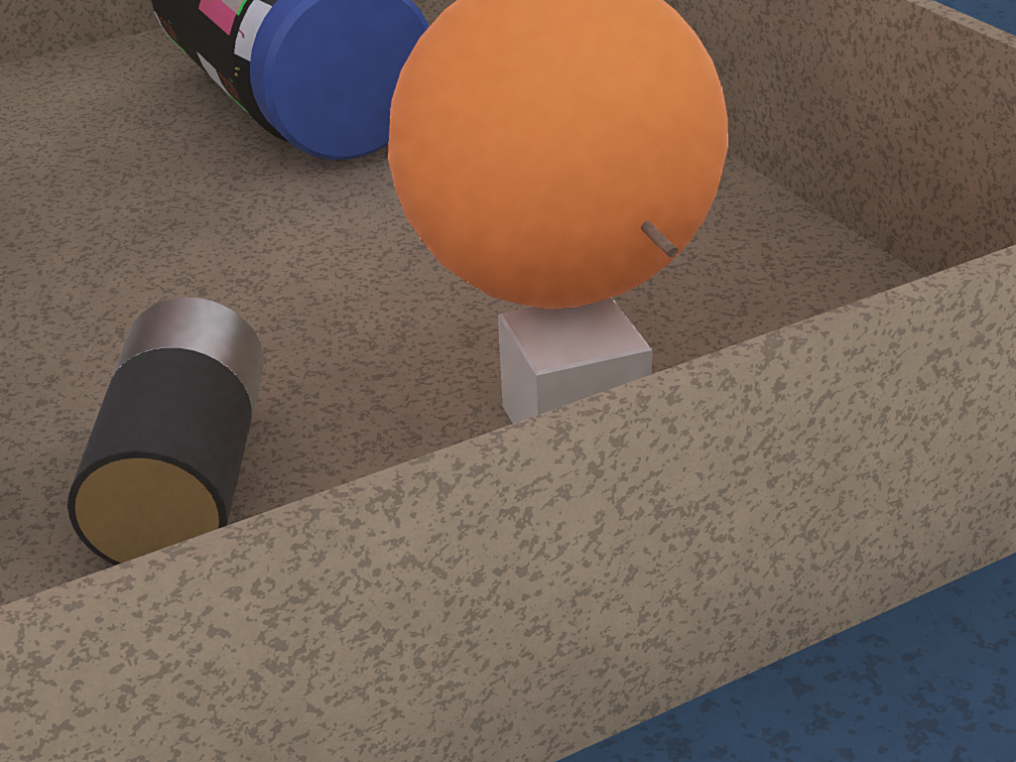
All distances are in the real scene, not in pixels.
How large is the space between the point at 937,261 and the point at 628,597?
7.16 inches

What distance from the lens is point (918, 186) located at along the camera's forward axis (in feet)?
1.369

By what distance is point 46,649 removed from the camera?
22.3 centimetres

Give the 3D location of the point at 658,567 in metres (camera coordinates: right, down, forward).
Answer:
(0.027, 0.033, 0.280)

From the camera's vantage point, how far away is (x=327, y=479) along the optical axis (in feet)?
1.189

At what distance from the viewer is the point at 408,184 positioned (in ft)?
1.123

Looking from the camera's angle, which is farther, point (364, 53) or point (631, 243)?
point (364, 53)

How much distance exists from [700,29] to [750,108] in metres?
0.031

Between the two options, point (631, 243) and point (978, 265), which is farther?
point (631, 243)

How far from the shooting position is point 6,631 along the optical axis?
219 millimetres

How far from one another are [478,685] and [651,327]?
15.9cm

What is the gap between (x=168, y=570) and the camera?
228mm

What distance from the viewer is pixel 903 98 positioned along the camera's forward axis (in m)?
0.412

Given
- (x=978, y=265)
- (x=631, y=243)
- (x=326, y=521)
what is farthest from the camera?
(x=631, y=243)

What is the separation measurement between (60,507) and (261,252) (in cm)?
12.0

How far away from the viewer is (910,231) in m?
0.426

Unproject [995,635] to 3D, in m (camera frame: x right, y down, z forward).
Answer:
(0.098, 0.051, 0.315)

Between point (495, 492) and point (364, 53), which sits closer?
point (495, 492)

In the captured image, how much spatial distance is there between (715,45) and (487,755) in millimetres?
270

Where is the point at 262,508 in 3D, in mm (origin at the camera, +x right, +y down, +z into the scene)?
(-55, 29, 355)

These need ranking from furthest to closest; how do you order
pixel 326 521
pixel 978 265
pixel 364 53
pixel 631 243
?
pixel 364 53
pixel 631 243
pixel 978 265
pixel 326 521

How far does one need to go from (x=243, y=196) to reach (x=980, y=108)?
0.219 m

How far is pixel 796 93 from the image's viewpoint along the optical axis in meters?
0.453
